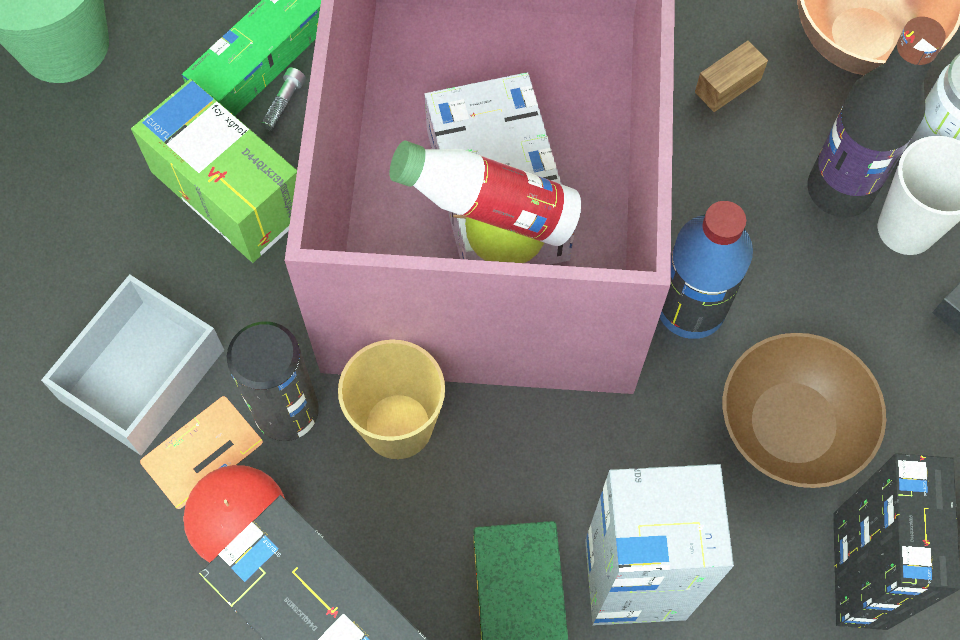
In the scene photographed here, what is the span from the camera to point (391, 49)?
47.26 inches

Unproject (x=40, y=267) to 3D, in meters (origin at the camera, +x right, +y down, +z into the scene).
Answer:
(-0.377, -0.045, 1.118)

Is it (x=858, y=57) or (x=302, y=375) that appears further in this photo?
(x=858, y=57)

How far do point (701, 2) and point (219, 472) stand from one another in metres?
0.627

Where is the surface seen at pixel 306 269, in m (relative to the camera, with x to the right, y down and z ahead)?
(-0.119, -0.035, 0.890)

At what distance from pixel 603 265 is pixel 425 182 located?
0.252 metres

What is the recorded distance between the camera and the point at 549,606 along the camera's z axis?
0.968 metres

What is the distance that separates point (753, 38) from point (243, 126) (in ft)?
1.571

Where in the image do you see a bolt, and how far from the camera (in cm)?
(283, 96), 116.7 cm

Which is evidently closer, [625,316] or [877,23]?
[625,316]

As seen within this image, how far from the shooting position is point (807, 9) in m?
1.194

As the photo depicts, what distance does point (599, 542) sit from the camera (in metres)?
0.923

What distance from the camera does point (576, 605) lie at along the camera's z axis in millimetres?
1009

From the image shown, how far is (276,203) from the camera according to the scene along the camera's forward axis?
107.9 centimetres

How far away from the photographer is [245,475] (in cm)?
98.2

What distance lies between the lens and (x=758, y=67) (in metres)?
1.162

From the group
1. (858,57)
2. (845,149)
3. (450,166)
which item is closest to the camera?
(450,166)

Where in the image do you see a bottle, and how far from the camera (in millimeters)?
(707, 270), 983 millimeters

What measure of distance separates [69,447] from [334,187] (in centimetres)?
30.3
